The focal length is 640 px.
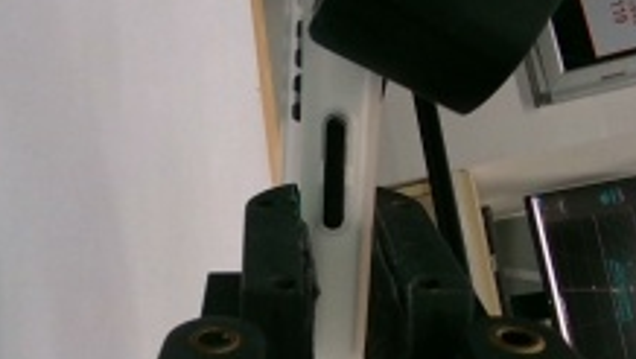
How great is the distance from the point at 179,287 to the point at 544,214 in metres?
1.606

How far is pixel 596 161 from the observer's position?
1.554 meters

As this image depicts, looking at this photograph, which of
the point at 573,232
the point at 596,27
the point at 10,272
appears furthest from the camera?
the point at 573,232

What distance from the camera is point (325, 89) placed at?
80 mm

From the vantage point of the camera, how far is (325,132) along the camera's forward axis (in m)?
0.082

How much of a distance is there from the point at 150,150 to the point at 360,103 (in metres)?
0.259

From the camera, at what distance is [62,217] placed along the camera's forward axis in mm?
242

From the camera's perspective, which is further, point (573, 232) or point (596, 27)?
point (573, 232)

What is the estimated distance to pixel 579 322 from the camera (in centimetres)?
169.2

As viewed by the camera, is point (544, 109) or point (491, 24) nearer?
point (491, 24)

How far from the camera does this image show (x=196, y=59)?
1.337ft

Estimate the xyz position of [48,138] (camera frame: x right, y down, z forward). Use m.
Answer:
(-0.107, -0.016, 0.245)

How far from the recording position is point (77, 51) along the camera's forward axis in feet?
0.912

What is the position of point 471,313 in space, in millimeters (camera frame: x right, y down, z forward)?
(18, 16, 78)

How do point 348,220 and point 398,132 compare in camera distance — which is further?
point 398,132

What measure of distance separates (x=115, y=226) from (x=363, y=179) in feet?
0.708

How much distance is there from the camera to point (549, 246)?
5.755 feet

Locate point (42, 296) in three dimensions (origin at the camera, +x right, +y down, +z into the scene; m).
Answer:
(-0.100, 0.042, 0.221)

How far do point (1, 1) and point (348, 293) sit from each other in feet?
0.690

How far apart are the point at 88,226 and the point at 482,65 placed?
0.220 metres

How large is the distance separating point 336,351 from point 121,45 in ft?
0.874

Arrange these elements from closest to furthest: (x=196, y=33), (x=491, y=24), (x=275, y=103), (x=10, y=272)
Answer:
1. (x=491, y=24)
2. (x=10, y=272)
3. (x=196, y=33)
4. (x=275, y=103)

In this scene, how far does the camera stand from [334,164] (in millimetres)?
83
